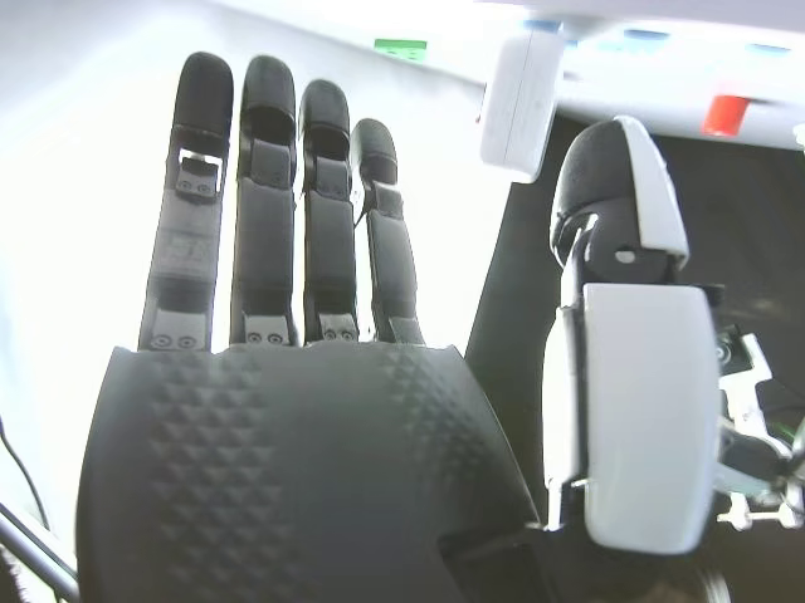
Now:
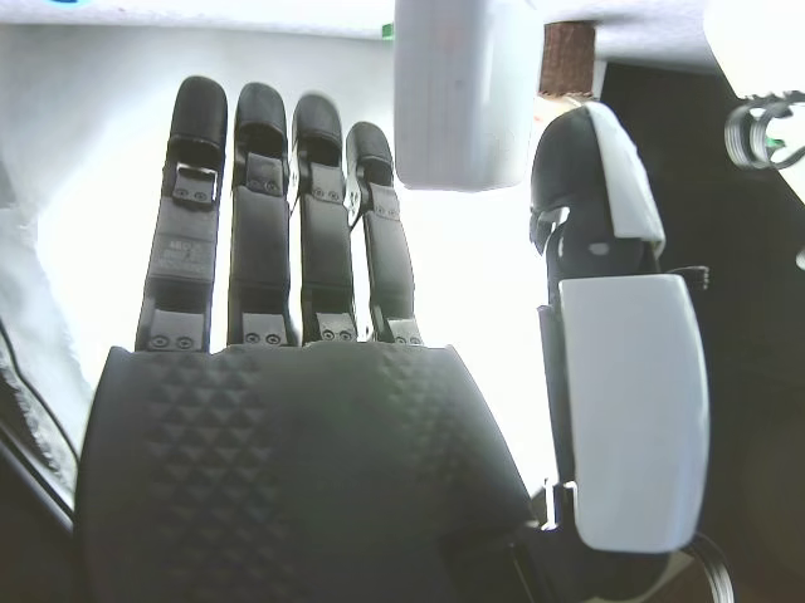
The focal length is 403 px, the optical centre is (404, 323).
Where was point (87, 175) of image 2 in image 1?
[61, 120]
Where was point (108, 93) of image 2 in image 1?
[100, 42]
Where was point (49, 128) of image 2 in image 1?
[26, 64]
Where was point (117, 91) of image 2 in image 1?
[110, 41]
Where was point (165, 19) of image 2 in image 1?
out of view
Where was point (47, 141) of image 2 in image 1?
[21, 76]
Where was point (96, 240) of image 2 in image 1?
[59, 190]
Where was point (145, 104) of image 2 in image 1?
[137, 61]
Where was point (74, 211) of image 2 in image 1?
[40, 156]
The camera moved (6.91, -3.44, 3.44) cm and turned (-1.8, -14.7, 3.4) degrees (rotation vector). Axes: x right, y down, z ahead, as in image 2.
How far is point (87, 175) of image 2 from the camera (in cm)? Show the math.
In image 1: (61, 120)
Lens distortion: too large to triangulate
Depth by eye ≈ 32.7 cm
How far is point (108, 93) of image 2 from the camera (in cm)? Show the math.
In image 1: (100, 42)
Lens distortion: too large to triangulate
Depth by eye ≈ 31.2 cm
